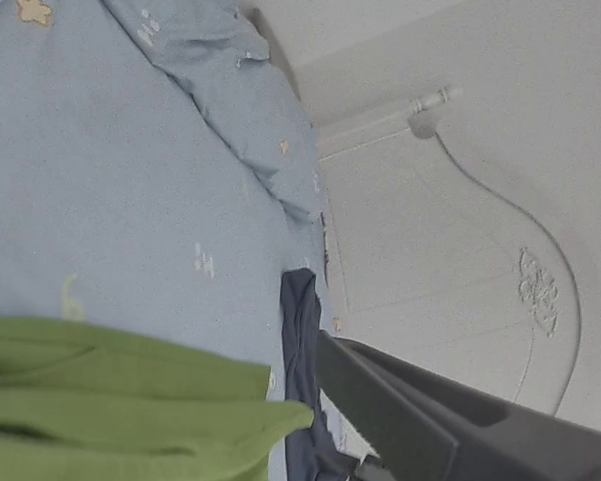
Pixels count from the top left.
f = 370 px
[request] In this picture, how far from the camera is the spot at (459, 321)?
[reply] 40.5 inches
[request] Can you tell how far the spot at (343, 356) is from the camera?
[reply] 3.9 inches
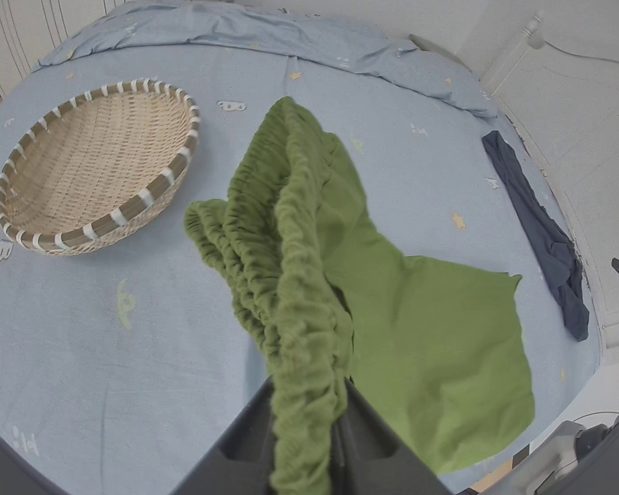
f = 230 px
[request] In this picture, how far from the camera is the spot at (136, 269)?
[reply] 8.3 inches
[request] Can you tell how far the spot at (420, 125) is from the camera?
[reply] 18.9 inches
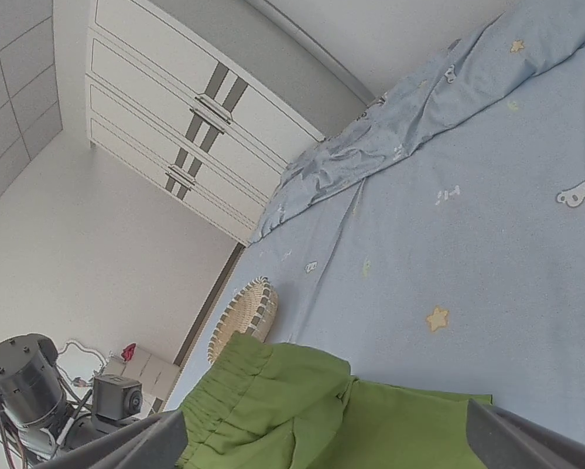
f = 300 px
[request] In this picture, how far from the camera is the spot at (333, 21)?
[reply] 58.1 inches
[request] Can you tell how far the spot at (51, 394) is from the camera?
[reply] 7.5 inches
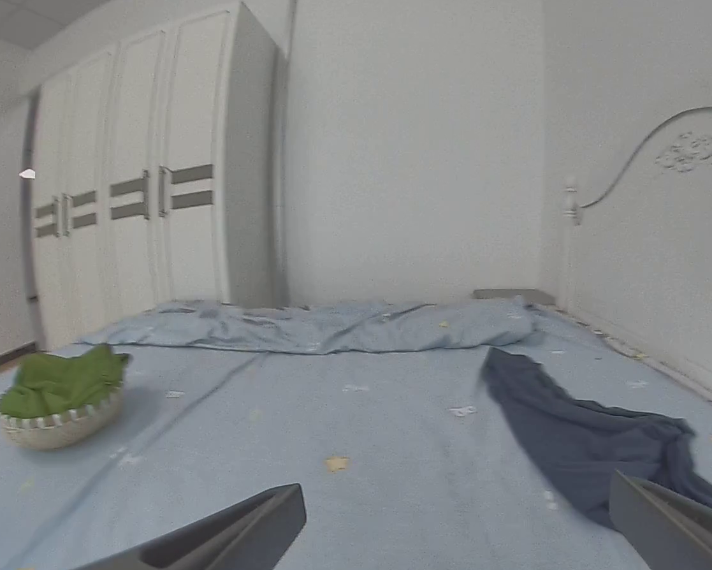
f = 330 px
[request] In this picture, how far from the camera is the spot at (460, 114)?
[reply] 69.2 inches
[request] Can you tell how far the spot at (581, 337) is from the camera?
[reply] 33.2 inches
